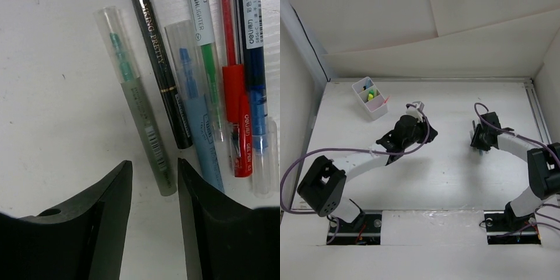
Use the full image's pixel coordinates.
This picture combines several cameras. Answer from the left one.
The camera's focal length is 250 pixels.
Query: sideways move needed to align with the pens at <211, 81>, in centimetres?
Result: right by 3.1
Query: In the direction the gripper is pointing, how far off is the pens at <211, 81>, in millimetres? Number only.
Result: 21
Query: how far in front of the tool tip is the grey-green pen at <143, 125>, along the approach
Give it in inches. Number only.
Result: 0.7
